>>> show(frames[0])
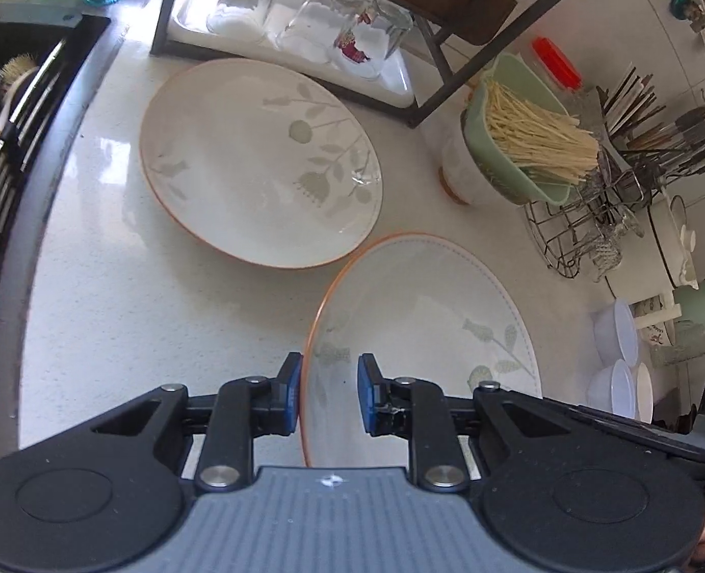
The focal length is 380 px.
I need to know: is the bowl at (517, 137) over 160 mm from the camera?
yes
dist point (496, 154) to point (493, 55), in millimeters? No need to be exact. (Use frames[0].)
about 107 mm
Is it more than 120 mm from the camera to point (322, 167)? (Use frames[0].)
yes
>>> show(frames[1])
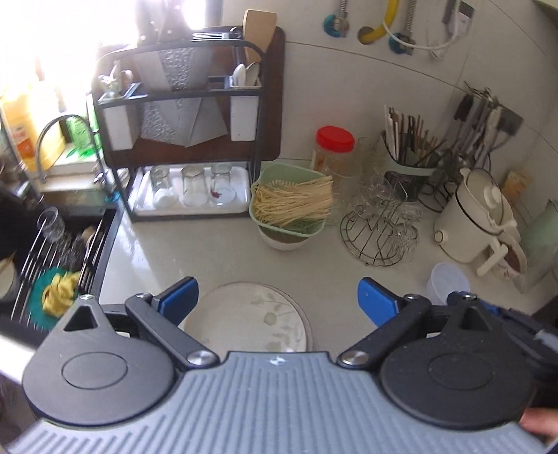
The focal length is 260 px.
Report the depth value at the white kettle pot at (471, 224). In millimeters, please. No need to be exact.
about 494 mm
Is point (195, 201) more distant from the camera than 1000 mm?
no
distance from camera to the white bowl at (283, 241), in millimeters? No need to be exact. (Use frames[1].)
about 471 mm
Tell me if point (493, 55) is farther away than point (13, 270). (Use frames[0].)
yes
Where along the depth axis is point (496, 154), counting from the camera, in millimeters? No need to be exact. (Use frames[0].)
about 301 mm
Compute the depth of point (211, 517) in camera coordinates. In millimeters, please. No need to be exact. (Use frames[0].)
about 48 mm
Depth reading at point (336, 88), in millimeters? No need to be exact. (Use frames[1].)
about 536 mm
